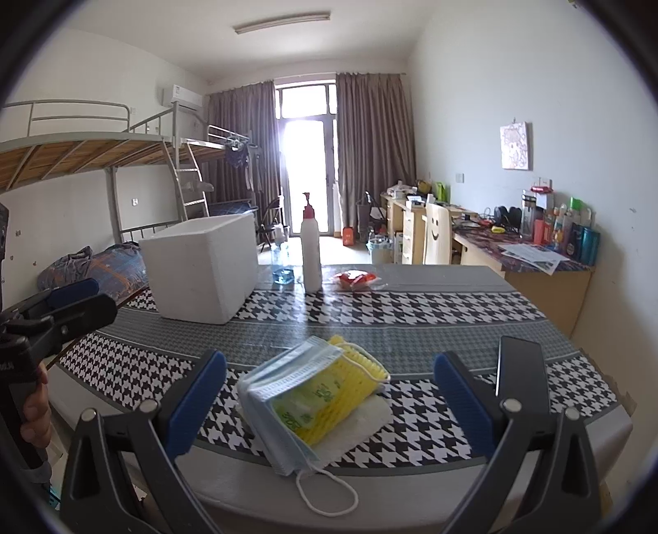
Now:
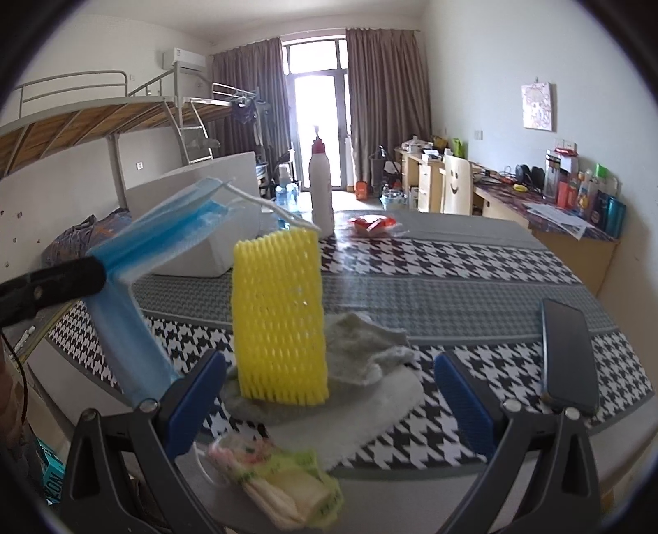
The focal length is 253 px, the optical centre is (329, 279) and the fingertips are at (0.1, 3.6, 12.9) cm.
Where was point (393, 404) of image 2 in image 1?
[368, 422]
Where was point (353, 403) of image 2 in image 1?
[337, 420]
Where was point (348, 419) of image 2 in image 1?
[333, 432]
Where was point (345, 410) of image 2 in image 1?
[331, 425]
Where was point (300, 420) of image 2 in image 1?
[295, 432]
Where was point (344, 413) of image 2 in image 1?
[330, 428]
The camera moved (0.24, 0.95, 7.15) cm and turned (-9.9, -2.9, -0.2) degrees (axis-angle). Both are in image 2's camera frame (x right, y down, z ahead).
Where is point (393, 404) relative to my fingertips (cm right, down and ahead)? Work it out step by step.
Same point in image 1: (368, 422)
Lens distortion: too large to triangulate
Depth ≈ 16.3 cm
Right of the camera ≈ 4.7 cm
Down from the camera ≈ 9.1 cm
From the fingertips = (right, down, depth) - fingertips = (4.7, 9.1, 16.3) - (0.1, 3.6, 12.9) = (4.6, 5.5, 3.4) cm
Between the fingers? no
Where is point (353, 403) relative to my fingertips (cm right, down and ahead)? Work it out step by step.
Same point in image 1: (337, 420)
Lens distortion: too large to triangulate
Depth ≈ 16.1 cm
Right of the camera ≈ 1.6 cm
Down from the camera ≈ 8.7 cm
From the fingertips = (right, down, depth) - fingertips = (1.6, 8.7, 16.1) - (0.1, 3.6, 12.9) = (1.5, 5.1, 3.2) cm
Between the fingers? no
